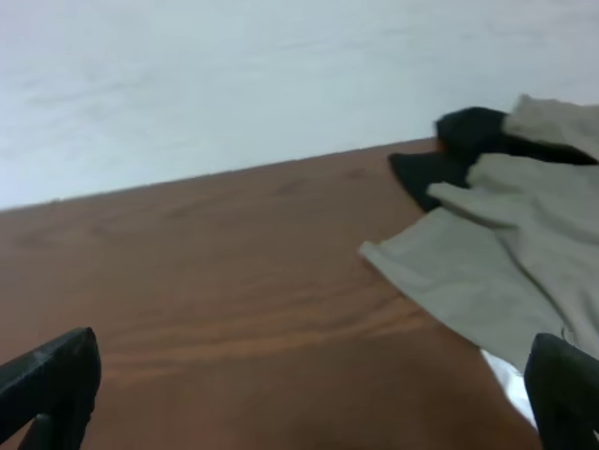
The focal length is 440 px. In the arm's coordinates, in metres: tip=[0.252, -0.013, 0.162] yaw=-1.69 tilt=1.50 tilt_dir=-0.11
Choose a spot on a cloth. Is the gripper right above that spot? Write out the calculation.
Cloth: at (588, 253)
Going straight down, the gripper lands: below the picture
Error right in the picture ~ 0.168 m
Error up in the picture ~ 0.179 m
Picture right, in the arm's axes = (cos(yaw), sin(yaw)) = (cos(-1.69), sin(-1.69)) = (-0.119, -0.993)
Picture up, in the arm's axes = (-sin(yaw), cos(yaw)) = (0.993, -0.119)
Move = error right * picture right + error up * picture up = 0.168 * (-0.119, -0.993) + 0.179 * (0.993, -0.119) = (0.158, -0.188) m
New position = tip + move = (0.252, -0.013) + (0.158, -0.188) = (0.410, -0.201) m
Length of the move = sqrt(0.158**2 + (-0.188)**2) = 0.246 m
Lined up (within 0.02 m)? 0.246 >= 0.02, so no
